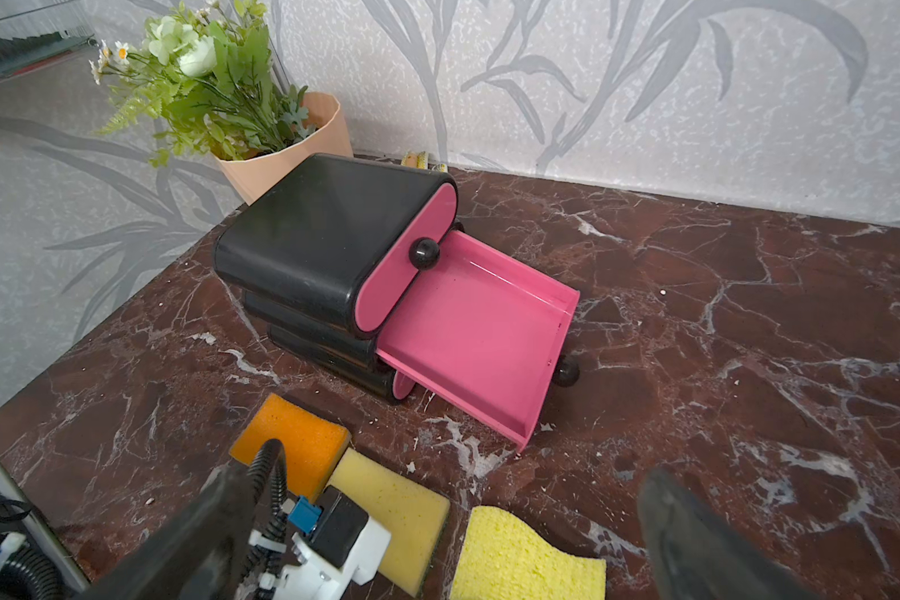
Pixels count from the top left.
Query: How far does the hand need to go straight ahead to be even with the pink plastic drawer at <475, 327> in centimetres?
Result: 28.4 cm
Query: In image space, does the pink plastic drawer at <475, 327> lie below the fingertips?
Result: no
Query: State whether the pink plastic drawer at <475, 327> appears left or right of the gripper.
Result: right
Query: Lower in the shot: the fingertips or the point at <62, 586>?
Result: the point at <62, 586>
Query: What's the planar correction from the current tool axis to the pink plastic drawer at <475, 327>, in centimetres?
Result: 3.4 cm right, then 15.6 cm down
